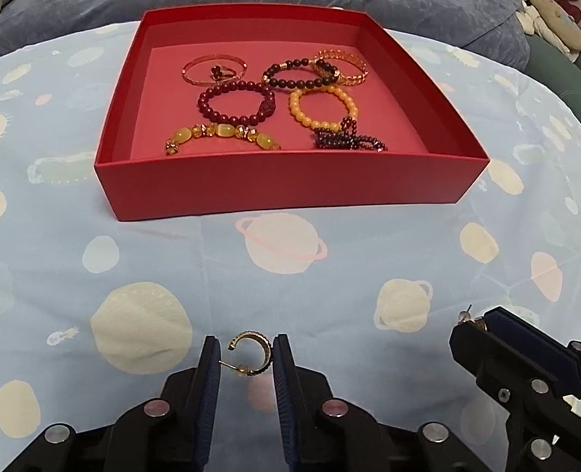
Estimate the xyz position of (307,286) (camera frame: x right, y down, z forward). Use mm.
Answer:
(9, 27, 179)

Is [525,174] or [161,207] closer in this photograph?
[161,207]

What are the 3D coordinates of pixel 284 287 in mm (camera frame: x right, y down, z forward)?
(-3, 27, 176)

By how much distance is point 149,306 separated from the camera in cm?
15.8

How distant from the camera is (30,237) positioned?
0.164 m

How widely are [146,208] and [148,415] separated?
13.1 centimetres

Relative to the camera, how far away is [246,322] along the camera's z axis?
163 millimetres

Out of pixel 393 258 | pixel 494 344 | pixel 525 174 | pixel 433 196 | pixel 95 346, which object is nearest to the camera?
pixel 494 344

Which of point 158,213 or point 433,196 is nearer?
point 158,213

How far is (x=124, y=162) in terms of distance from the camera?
0.468 feet

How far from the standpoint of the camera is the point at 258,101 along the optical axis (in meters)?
0.260

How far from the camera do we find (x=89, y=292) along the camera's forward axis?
0.155 meters

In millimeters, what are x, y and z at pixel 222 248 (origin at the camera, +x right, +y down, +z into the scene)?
(-37, 7, 182)

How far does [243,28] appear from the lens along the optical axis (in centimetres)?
30.5

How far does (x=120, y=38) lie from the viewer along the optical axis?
31.4cm

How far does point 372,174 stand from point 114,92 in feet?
0.543

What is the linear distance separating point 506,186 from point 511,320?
198mm

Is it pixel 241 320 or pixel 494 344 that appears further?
pixel 241 320

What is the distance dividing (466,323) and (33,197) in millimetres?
262

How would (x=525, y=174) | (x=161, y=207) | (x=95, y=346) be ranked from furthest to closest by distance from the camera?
(x=525, y=174), (x=161, y=207), (x=95, y=346)

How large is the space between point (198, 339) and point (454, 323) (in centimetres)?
14.9

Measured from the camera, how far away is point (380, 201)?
213 millimetres

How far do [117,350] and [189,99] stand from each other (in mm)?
203
